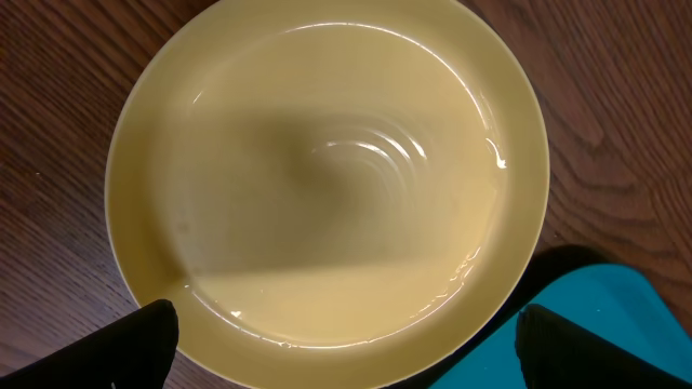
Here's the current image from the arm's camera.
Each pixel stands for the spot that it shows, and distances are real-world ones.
- Calculate the distance from the point at <609, 311> to the point at <486, 186>.
- 12.9 centimetres
- I want to know how far the point at <609, 311> is from the camera.
- 21.9 centimetres
- 9 centimetres — is the point at <610, 211> closer than that to the camera? Return a boolean.
- false
- At what distance from the camera does the point at <655, 345> appear?
- 23.1 centimetres
- I'd like to know the distance between the point at <655, 345> and the point at <274, 141>.
- 27.8 centimetres
- How far away from the viewer does the point at <486, 186> sit?
- 17.8 centimetres
- Along the viewing direction, how far away is the point at <274, 141>?
- 15.9 centimetres
- Looking at this photo, what's the depth of the point at <363, 91>?
- 16.0 centimetres
